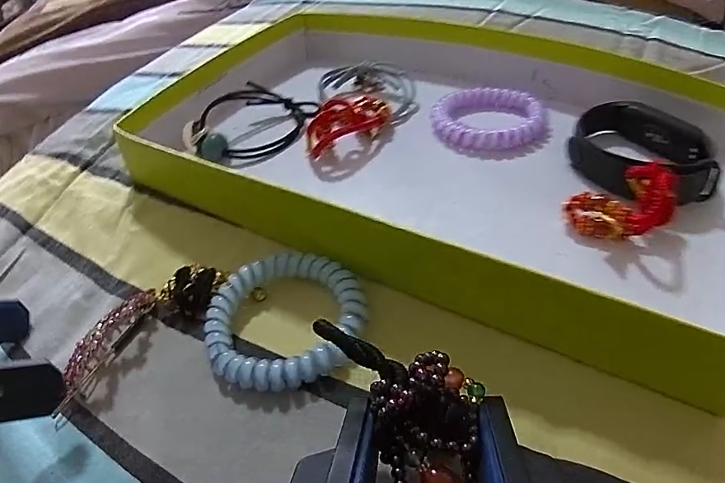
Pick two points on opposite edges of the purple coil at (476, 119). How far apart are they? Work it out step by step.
Actual size ≈ 5.3 cm
Edges: (431, 121), (547, 116)
Apparent size = √((547 - 431)² + (121 - 116)²) = 116 px
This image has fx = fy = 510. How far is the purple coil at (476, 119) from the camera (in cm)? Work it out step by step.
Depth = focal length · actual size / apparent size = 510 · 5.3 / 116 = 23.3 cm
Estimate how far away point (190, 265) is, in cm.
18.6
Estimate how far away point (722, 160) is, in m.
0.204
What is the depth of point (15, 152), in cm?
55.8
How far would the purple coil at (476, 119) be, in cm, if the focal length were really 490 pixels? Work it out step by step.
Depth = focal length · actual size / apparent size = 490 · 5.3 / 116 = 22.4 cm
